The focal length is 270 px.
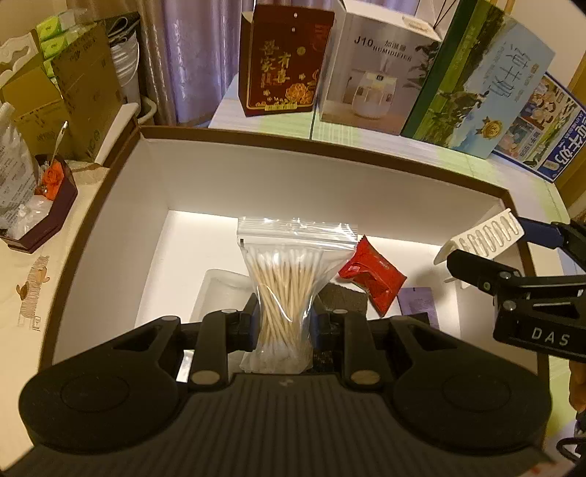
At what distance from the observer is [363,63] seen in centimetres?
30.1

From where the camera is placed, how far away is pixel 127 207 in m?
0.191

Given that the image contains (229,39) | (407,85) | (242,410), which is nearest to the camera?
(242,410)

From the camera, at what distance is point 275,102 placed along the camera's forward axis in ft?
1.210

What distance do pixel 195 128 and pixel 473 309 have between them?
316 mm

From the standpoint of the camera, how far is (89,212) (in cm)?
14.5

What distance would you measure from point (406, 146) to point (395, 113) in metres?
0.057

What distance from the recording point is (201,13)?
0.918 meters

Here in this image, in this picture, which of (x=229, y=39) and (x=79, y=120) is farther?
(x=229, y=39)

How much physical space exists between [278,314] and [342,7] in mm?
350

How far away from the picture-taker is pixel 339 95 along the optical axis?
34.9 cm

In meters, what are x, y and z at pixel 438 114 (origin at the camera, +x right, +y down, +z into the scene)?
(0.238, -0.185, 0.352)

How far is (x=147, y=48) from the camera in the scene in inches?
38.14

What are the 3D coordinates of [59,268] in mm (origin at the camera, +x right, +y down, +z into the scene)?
(-558, 87, 495)

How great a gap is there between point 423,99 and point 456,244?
283 millimetres

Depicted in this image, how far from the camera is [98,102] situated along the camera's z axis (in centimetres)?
72.3

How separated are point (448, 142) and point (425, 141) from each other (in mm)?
44

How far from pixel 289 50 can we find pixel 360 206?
0.229m

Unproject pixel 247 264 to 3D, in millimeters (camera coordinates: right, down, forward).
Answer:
(-22, 18, 152)

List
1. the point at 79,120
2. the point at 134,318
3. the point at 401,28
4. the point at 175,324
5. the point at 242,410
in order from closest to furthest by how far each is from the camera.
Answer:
the point at 242,410 → the point at 175,324 → the point at 134,318 → the point at 401,28 → the point at 79,120

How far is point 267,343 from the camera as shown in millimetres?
125

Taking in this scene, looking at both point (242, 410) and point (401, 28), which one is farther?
point (401, 28)

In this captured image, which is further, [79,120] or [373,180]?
[79,120]
